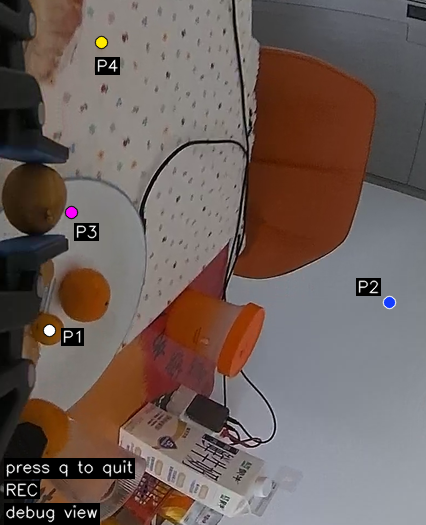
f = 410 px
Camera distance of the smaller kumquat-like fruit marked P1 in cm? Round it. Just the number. 28
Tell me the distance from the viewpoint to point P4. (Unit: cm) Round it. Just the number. 25
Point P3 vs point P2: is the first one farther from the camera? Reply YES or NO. NO.
